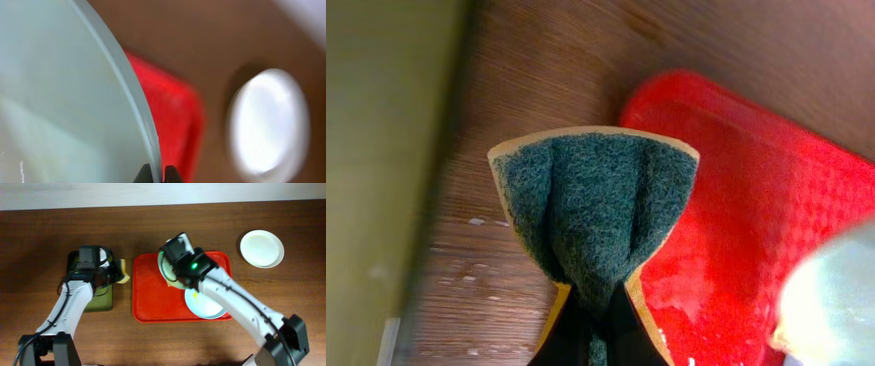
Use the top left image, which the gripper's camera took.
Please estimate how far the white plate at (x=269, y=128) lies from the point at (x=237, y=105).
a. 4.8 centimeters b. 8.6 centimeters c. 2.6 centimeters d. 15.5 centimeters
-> b
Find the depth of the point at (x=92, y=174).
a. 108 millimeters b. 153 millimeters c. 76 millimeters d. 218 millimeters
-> a
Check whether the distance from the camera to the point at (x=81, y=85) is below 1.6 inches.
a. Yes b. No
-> b
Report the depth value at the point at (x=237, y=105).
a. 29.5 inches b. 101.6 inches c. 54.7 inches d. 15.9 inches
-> d
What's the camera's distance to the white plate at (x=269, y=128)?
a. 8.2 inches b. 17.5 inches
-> b
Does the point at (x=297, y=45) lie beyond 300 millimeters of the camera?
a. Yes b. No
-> a
